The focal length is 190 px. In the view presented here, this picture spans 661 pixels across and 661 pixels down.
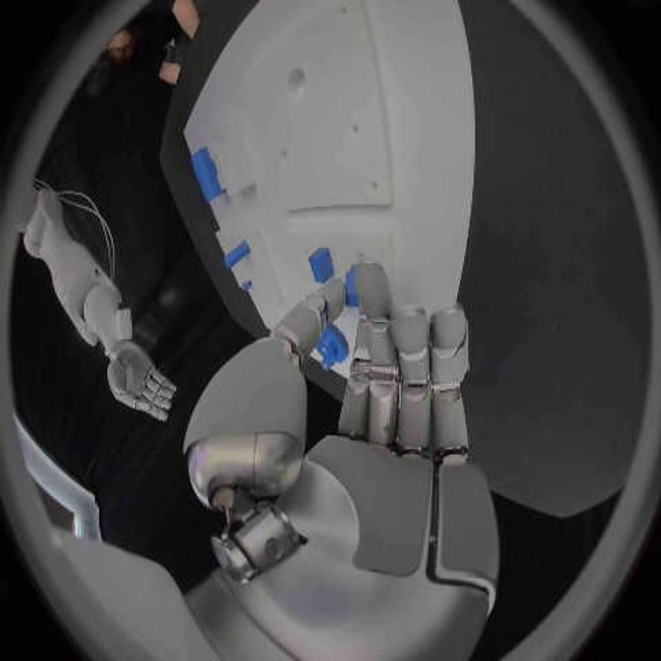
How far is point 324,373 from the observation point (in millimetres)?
391

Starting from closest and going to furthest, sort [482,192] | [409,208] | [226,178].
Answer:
[482,192] → [409,208] → [226,178]

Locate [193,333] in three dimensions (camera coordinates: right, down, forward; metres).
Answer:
(-1.039, 0.020, 1.139)

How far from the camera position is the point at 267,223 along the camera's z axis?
0.204 meters

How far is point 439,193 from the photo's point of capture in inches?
3.46

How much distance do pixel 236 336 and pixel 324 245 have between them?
3.741ft

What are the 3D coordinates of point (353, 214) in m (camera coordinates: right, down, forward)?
(0.015, -0.073, 0.133)

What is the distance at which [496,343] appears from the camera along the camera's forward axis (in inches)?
4.63

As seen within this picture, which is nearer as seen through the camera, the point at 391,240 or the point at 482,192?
the point at 482,192

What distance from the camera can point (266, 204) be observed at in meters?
0.185

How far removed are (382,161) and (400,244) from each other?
49 millimetres

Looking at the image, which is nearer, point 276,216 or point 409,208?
point 409,208

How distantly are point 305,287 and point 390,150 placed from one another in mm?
166

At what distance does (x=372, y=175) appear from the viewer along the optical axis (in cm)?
10.0

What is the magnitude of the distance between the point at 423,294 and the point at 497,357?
3.29 inches

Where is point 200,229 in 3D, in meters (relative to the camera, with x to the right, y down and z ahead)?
(-0.358, -0.217, 0.391)

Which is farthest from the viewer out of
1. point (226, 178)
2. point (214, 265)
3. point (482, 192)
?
point (214, 265)

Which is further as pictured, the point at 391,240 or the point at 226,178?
the point at 226,178

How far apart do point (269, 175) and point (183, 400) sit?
1.185 metres

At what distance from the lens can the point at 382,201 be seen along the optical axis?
0.352 feet

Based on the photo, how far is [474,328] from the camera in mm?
126

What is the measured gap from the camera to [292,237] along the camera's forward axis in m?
0.182

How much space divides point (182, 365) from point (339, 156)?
1436 millimetres
